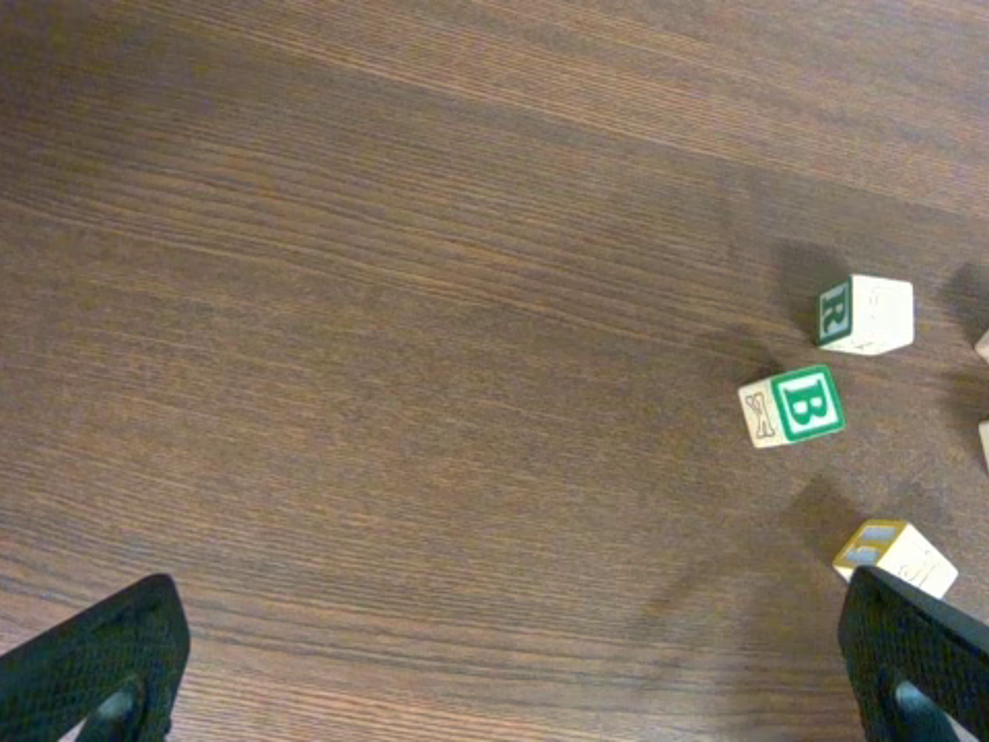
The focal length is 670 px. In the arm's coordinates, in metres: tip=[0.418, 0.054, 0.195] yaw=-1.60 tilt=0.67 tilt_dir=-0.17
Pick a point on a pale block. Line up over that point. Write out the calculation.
Pale block: pixel (891, 547)
Spot straight below the gripper: (463, 545)
Gap right in the picture ~ 0.184 m
Gap up in the picture ~ 0.000 m
Picture right, in the arm's axes = (cos(yaw), sin(yaw)) = (cos(-1.60), sin(-1.60)) = (-0.029, -1.000)
Picture up, in the arm's axes = (-sin(yaw), cos(yaw)) = (1.000, -0.029)
Move = gap right * picture right + gap up * picture up = 0.184 * (-0.029, -1.000) + 0.000 * (1.000, -0.029) = (-0.005, -0.184) m
New position = tip + move = (0.418, 0.054) + (-0.005, -0.184) = (0.413, -0.130) m
Length of the move = sqrt((-0.005)**2 + (-0.184)**2) = 0.184 m
Already lined up (within 0.02 m)? 0.184 >= 0.02, so no
